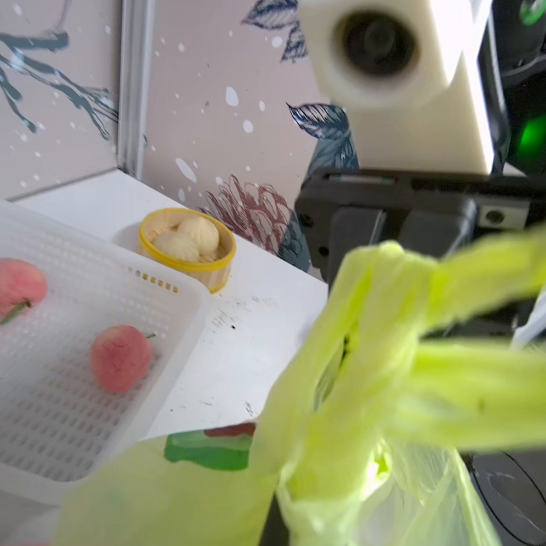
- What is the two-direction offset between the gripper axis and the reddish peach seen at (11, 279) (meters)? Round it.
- In the gripper's frame, pointing the fingers straight at the reddish peach seen at (11, 279) calls for a shift of 0.33 meters to the left and 0.08 meters down.
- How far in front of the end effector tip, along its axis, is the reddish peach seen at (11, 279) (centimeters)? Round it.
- 29 centimeters.
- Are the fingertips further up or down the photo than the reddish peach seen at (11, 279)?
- The fingertips are further down in the photo.
